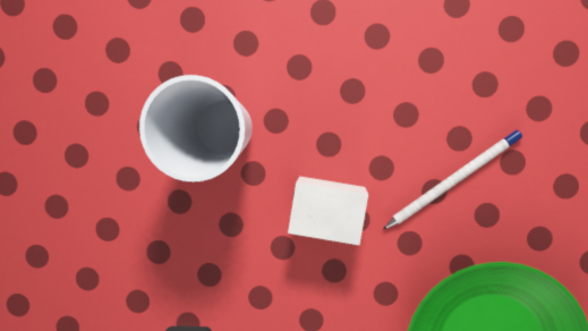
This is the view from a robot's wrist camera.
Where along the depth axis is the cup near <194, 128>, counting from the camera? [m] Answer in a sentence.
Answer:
Looking through the camera, the cup near <194, 128> is about 0.437 metres away.
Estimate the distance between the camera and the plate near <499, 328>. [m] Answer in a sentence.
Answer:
The plate near <499, 328> has a depth from the camera of 0.438 metres.
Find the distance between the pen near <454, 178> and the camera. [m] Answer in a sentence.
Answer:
Relative to the camera, the pen near <454, 178> sits at a depth of 0.427 metres.
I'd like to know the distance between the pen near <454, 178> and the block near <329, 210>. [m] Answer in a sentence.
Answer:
The Euclidean distance from the pen near <454, 178> to the block near <329, 210> measures 0.110 metres.
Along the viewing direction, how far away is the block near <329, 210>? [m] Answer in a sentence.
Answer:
The block near <329, 210> appears at a camera distance of 0.399 metres.
